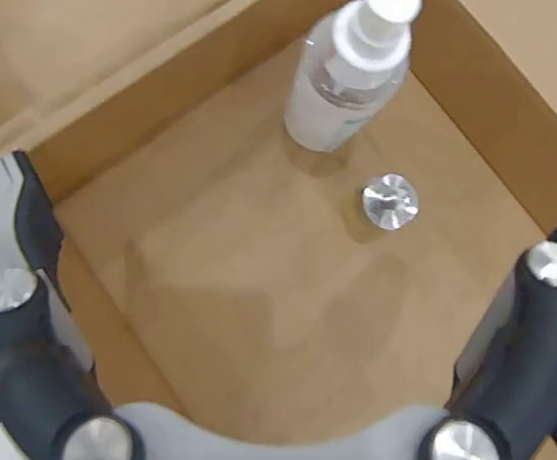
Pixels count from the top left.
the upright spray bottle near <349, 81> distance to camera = 16.1 centimetres
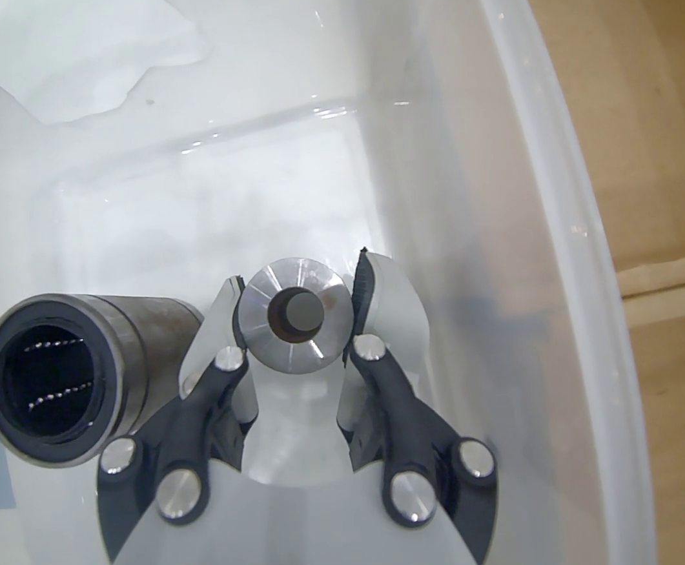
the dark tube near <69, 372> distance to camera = 9.9 centimetres
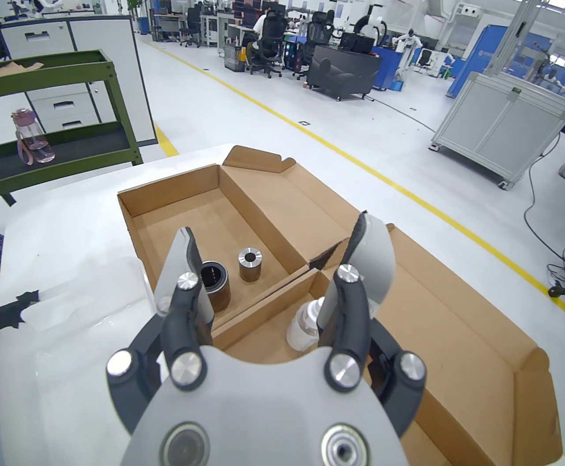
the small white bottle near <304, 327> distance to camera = 24.2 centimetres
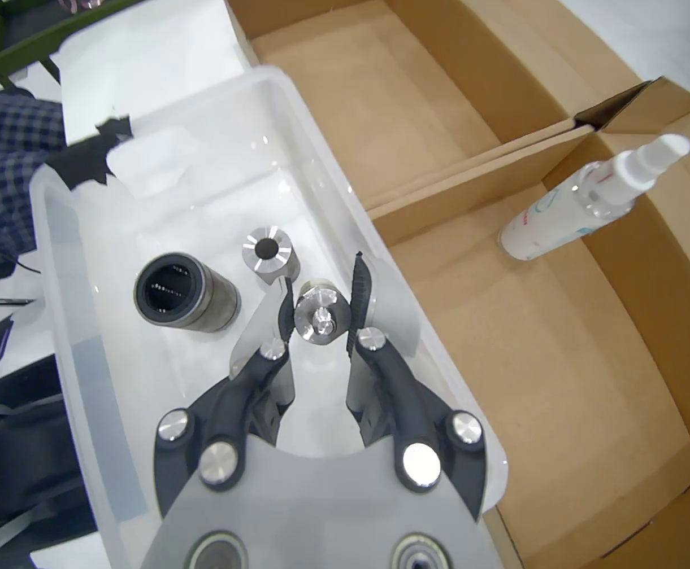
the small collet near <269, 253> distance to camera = 20.1 centimetres
